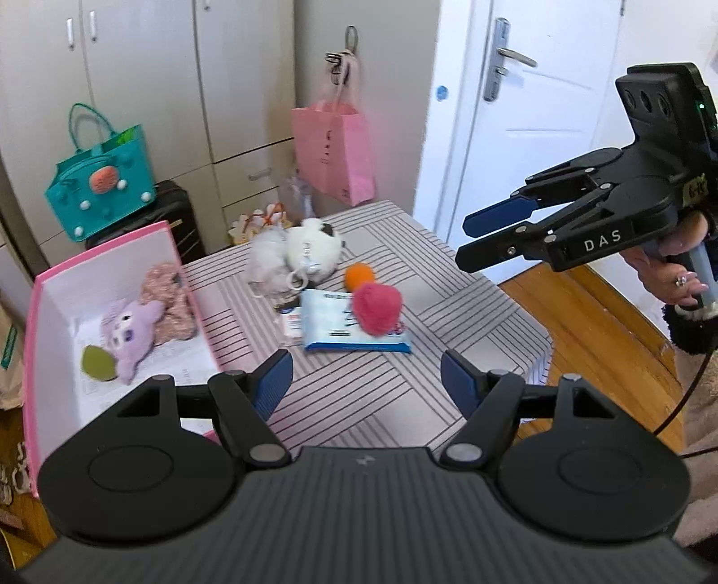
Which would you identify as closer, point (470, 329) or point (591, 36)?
point (470, 329)

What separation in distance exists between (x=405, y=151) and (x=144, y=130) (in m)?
0.801

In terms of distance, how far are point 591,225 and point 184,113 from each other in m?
1.120

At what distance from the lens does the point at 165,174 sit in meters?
0.946

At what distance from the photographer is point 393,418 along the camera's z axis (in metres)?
0.324

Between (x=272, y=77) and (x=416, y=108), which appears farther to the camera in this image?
(x=272, y=77)

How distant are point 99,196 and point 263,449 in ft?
3.098

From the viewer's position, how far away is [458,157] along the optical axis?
794 millimetres

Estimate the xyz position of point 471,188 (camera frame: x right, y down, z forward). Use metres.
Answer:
(0.308, -0.254, 0.893)

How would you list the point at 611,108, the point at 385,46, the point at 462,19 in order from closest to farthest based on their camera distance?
the point at 462,19 → the point at 385,46 → the point at 611,108

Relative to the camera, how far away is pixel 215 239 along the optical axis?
1.243 metres

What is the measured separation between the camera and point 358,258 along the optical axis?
19.83 inches

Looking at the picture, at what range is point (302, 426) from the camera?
1.019 ft

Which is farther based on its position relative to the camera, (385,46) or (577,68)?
(577,68)

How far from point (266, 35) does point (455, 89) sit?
69.3 centimetres

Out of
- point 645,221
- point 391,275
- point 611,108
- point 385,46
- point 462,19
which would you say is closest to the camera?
point 645,221

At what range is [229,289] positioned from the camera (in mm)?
438

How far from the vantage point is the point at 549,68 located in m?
0.729

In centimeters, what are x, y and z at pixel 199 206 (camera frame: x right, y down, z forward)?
(-60.0, -26.2, 110.9)

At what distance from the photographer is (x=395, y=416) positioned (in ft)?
1.068

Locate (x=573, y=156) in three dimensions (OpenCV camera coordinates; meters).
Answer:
(0.837, -0.483, 1.083)

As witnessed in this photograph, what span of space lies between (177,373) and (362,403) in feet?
0.701

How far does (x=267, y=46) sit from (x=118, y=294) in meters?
0.967
